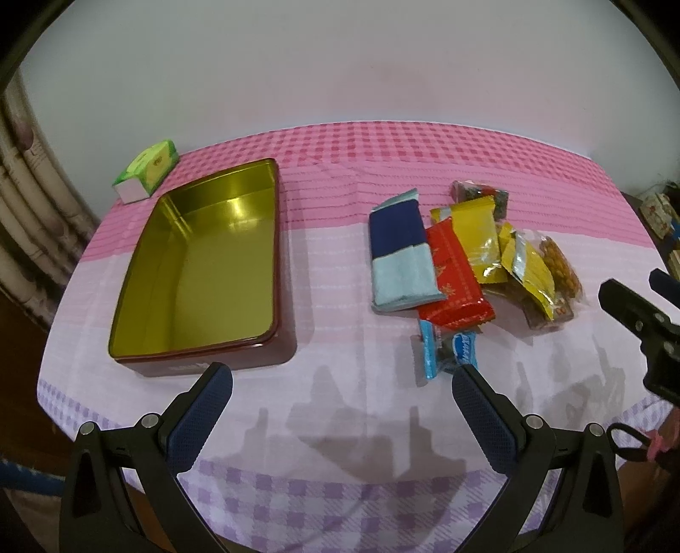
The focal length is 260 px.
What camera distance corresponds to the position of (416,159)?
1.107ft

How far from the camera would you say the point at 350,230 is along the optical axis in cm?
26.7

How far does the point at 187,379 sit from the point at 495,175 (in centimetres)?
45.7

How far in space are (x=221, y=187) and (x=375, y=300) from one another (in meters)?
0.25

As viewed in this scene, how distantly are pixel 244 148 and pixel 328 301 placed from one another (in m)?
0.37

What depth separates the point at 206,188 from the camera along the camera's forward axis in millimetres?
296

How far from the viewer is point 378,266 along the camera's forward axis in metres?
0.22

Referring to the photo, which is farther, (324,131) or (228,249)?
(324,131)

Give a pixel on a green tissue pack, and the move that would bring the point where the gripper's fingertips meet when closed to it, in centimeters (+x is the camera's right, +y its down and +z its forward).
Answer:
(147, 170), offset (-36.5, -25.5, 22.5)

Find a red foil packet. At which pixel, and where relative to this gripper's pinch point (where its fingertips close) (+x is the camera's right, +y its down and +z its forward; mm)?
(457, 277), offset (95, -43, 67)

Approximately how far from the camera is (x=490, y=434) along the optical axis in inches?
2.62

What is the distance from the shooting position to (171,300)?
243 millimetres

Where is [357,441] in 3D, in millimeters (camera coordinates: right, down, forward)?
(12, 109, 162)

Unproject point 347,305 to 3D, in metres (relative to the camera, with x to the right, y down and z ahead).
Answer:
(0.006, 0.015, 0.222)

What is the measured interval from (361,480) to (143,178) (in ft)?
1.80

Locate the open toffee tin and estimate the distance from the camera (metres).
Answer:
(204, 272), 0.259 metres

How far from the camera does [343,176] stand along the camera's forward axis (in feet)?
1.07

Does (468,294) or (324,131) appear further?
(324,131)

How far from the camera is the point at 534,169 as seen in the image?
321 millimetres

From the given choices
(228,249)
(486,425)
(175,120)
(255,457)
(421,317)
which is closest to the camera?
(486,425)
